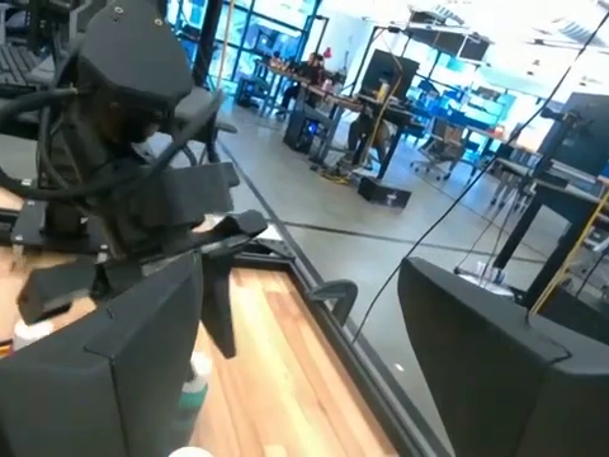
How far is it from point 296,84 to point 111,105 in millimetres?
5503

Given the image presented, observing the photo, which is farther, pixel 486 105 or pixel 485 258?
pixel 486 105

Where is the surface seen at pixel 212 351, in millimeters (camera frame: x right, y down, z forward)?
(-112, 149, 491)

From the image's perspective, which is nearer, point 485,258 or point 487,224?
point 485,258

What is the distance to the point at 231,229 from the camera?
316mm

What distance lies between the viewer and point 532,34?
4.981 m

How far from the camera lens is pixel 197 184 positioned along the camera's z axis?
9.84 inches

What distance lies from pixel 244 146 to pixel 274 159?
1.334ft

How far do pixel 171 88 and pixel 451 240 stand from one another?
425.3 cm

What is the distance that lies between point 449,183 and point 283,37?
2.894m

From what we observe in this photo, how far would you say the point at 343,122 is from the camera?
5171mm

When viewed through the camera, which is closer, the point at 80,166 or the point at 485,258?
the point at 80,166

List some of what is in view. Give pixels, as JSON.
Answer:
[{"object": "white-capped teal bottle", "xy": [193, 381]}]

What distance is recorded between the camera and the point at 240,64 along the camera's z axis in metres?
5.209

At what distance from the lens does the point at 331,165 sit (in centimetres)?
491.0

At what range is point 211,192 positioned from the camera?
25.5cm

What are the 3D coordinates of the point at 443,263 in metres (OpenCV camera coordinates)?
(1.149, 0.292, 3.524)

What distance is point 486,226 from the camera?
16.073 ft
